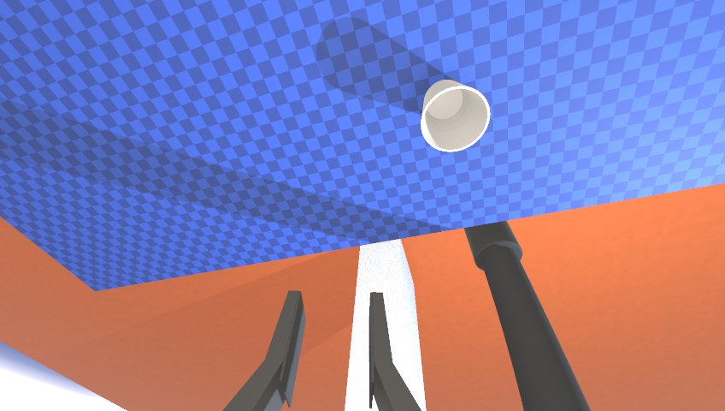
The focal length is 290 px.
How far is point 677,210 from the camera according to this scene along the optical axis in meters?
1.600

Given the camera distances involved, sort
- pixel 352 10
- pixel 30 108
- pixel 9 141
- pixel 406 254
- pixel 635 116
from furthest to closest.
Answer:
pixel 406 254 → pixel 9 141 → pixel 30 108 → pixel 635 116 → pixel 352 10

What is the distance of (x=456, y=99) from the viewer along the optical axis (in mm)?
422

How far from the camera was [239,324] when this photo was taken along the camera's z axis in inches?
99.99

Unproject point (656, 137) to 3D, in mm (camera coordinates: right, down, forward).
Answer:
(439, -102, 440)

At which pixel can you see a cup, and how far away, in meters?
(453,116), 0.434 meters

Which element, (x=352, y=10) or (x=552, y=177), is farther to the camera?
(x=552, y=177)

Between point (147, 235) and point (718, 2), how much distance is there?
96.6cm

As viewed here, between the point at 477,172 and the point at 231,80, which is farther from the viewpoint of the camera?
the point at 477,172

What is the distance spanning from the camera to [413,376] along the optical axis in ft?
4.198

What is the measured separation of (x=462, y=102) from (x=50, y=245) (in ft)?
2.999

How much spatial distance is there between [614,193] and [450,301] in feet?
6.077

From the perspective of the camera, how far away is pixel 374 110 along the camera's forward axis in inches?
17.38

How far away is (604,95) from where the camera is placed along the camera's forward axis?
16.15 inches

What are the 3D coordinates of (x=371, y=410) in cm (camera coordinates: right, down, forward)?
(3.3, 76.0, 109.3)

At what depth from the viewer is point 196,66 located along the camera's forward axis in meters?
0.420

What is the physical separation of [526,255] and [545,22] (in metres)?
1.789

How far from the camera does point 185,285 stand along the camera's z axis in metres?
2.263
